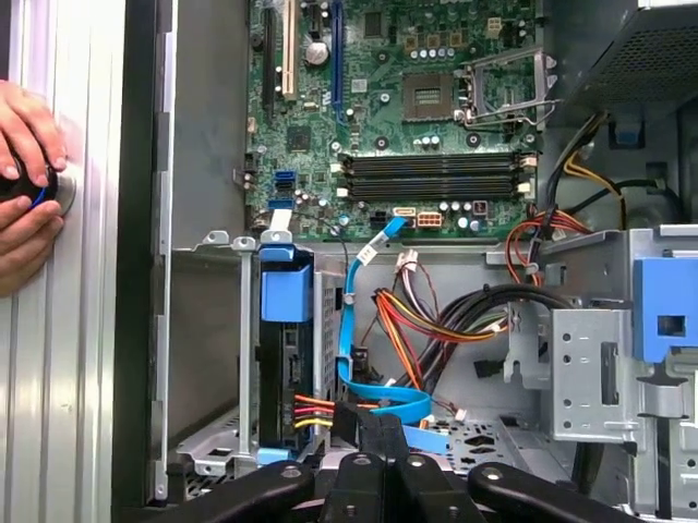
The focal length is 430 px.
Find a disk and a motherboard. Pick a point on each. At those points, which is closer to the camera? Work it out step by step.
Disk: at (286, 294), depth ≈ 22.4 cm
Motherboard: at (405, 110), depth ≈ 35.6 cm
Depths: 22.4 < 35.6
Closer: disk
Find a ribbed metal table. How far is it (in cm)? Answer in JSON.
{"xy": [76, 381], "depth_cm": 41.8}
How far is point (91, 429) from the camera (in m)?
0.413
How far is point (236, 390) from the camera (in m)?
0.361
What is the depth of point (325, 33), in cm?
37.1
